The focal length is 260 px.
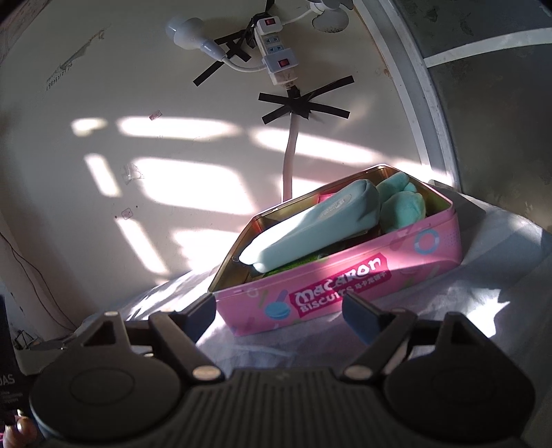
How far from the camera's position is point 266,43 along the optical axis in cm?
42.0

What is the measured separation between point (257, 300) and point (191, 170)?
0.40 meters

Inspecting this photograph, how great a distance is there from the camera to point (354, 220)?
28.3 centimetres

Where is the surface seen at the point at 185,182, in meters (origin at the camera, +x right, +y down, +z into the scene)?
(-0.226, -0.125, 0.560)

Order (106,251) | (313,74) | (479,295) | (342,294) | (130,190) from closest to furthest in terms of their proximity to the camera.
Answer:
1. (479,295)
2. (342,294)
3. (313,74)
4. (130,190)
5. (106,251)

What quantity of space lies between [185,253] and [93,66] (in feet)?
1.91

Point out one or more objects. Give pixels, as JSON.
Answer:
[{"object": "pink biscuit tin", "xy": [344, 286]}, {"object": "taped white cable", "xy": [289, 155]}]

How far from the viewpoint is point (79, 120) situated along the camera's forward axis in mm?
464

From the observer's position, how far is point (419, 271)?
23.9 centimetres

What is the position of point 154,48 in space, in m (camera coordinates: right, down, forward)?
(-0.305, -0.448, 0.428)

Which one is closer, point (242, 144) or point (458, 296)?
point (458, 296)

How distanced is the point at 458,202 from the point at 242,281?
36.5 cm

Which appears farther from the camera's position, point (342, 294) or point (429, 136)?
point (429, 136)

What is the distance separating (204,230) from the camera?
0.61 meters

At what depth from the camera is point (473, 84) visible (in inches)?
12.30

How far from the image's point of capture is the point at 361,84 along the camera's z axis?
50.2 cm

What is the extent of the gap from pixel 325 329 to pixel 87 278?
0.76m

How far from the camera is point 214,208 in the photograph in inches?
23.18
